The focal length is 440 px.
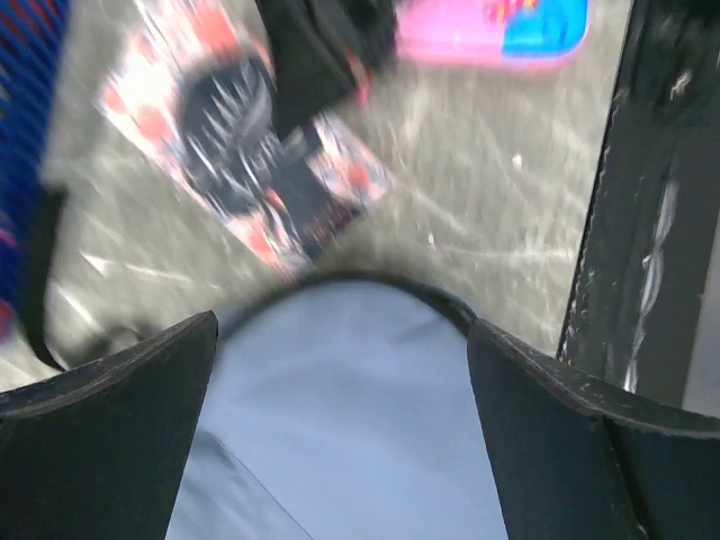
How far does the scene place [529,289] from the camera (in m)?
0.394

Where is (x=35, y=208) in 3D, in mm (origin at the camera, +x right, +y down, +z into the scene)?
(-282, -56, 380)

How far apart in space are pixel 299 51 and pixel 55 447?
0.823 ft

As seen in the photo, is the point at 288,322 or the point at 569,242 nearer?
the point at 288,322

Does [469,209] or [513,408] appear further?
[469,209]

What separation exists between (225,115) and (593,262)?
0.340 meters

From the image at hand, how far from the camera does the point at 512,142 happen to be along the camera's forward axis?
0.397 meters

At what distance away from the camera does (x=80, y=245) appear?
1.270 ft

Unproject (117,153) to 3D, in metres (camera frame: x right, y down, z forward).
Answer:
(-0.215, -0.106, 0.389)

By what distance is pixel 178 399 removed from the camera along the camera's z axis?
0.119 meters

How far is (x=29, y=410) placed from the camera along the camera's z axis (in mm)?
69

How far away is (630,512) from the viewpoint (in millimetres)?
63

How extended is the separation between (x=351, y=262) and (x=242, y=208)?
0.104 m

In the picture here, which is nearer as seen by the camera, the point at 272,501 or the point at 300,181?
the point at 272,501

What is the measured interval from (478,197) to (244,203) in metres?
0.205

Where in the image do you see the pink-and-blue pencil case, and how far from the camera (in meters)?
(494,28), 0.362 meters

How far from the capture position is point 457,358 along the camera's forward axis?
0.295 m

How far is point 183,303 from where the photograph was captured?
1.272 feet

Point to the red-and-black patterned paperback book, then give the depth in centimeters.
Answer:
(242, 145), 35.0 centimeters
